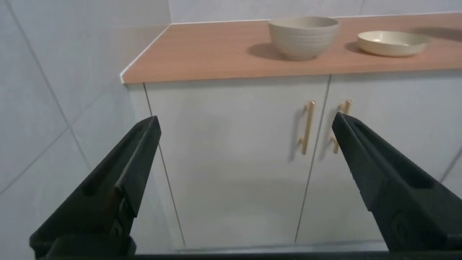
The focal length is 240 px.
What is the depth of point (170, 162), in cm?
61.5
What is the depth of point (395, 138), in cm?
60.7
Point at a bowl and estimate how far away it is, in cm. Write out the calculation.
Pixel: (303, 35)
Edge pixels: (271, 38), (333, 38)
Apparent span = 333 - 271 = 62 px
Physical span: about 12.6 cm
Distance = focal length * physical span / apparent span = 240 * 12.6 / 62 = 48.8 cm
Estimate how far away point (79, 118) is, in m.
0.341
